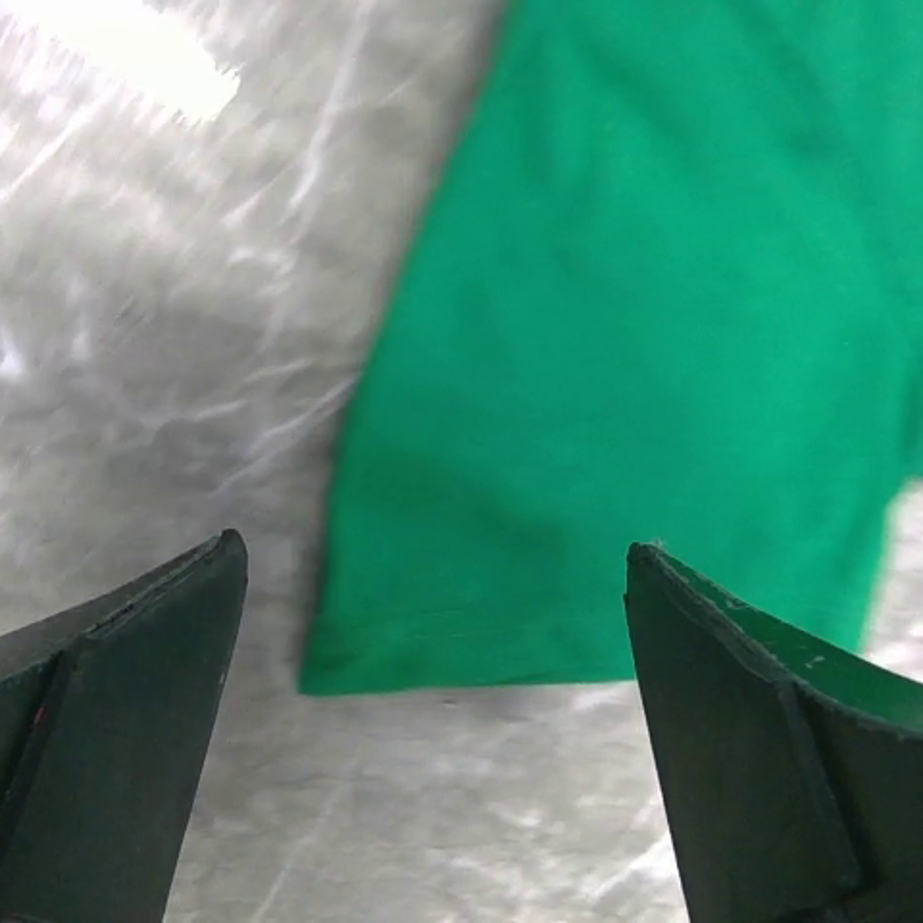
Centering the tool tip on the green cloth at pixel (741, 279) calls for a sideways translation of 7.3 cm right.
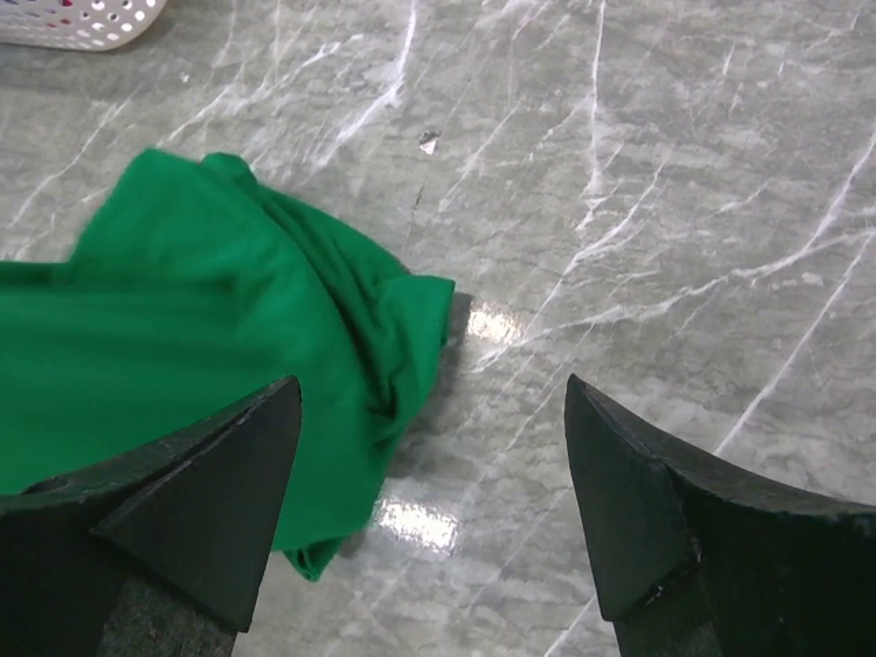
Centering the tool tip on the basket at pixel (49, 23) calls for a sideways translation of 23.5 cm left.
